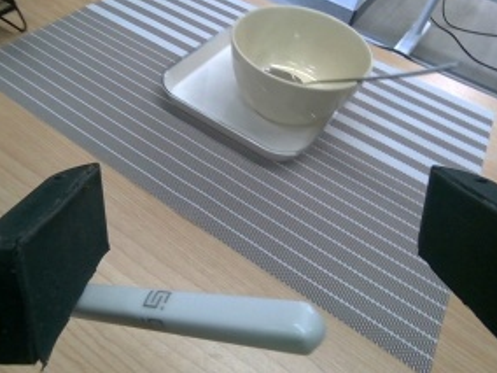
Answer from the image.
Please work out how wide the bowl is.
[a] 4.6 inches
[b] 2.3 inches
-> [a] 4.6 inches
What's the camera depth reading for the plate?
[a] 60.0 inches
[b] 14.6 inches
[c] 29.6 inches
-> [b] 14.6 inches
what's the real distance the plate seen at (200, 83) to the bowl seen at (289, 37)
[a] 2.6 inches
[b] 5.6 inches
[c] 3.8 inches
[d] 8.3 inches
-> [c] 3.8 inches
